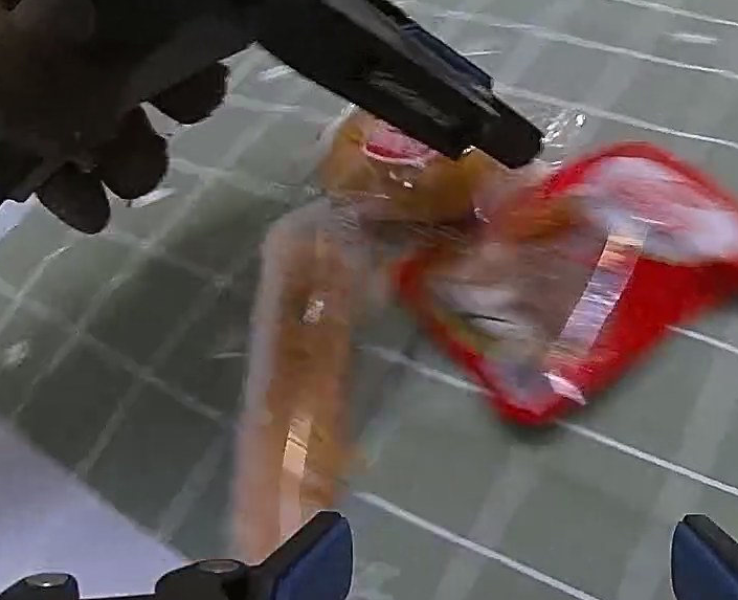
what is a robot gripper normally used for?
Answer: grasping and moving objects
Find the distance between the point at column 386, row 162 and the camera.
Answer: 0.29 meters
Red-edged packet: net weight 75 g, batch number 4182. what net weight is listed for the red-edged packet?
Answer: The red-edged packet's net weight is listed as 75 g.
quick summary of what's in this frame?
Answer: A blurry view of black gripper parts over shiny plastic packets, one red-edged and others brownish, on a grey-green surface with white grid lines.
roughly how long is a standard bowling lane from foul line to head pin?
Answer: It's 60 feet, or about 18.3 metres.
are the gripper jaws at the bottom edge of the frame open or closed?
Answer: They're open, with a wide gap between them.
